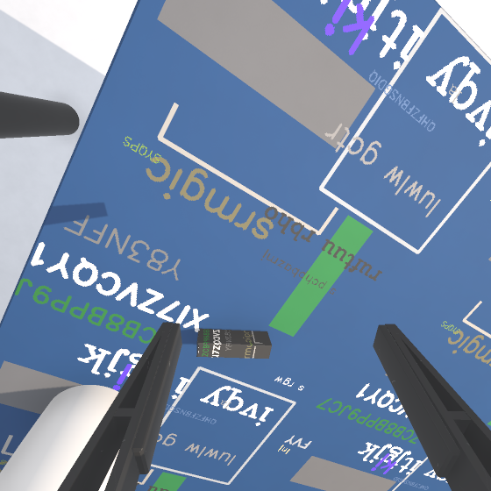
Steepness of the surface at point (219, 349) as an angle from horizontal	1°
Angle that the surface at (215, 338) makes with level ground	90°
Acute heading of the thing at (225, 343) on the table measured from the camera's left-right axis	9°
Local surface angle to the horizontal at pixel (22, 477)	86°
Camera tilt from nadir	23°
